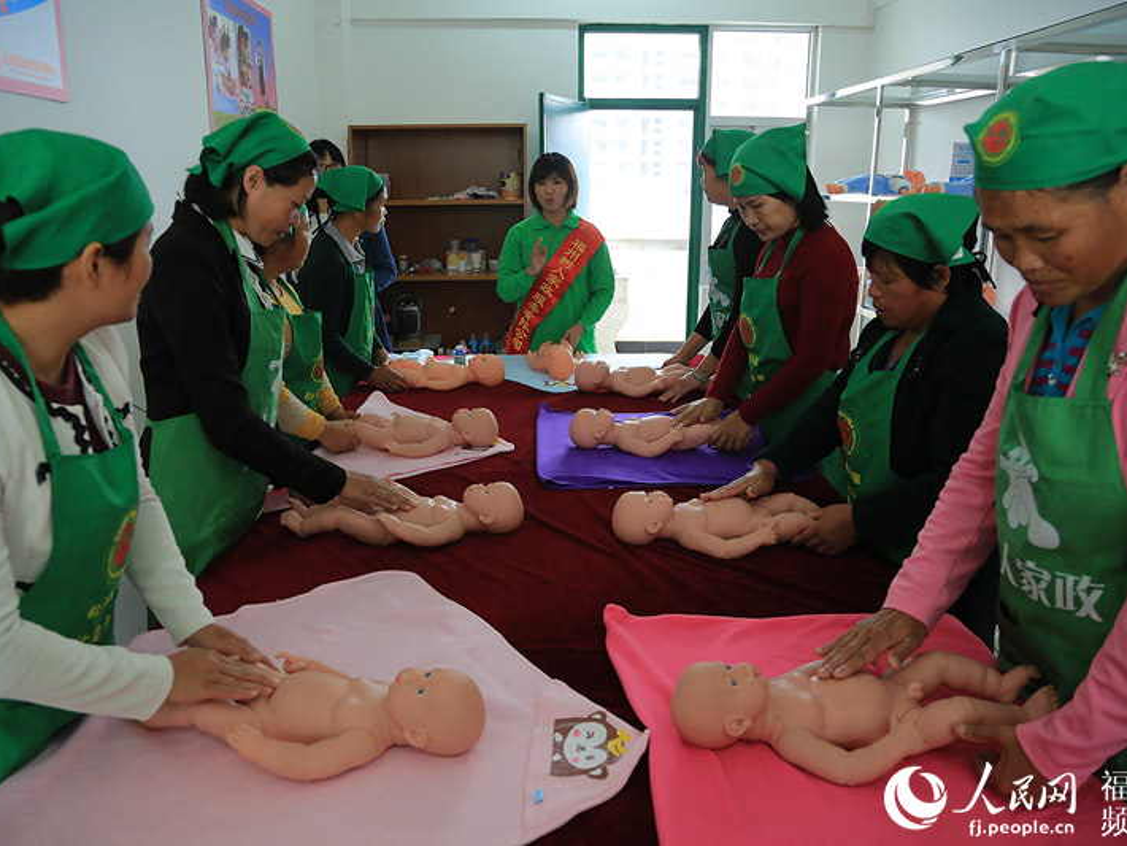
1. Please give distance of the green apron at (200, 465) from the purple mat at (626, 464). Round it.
They're about 103 centimeters apart.
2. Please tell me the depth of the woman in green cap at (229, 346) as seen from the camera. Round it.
About 177 centimeters.
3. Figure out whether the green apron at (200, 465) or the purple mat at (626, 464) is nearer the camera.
The green apron sits closer.
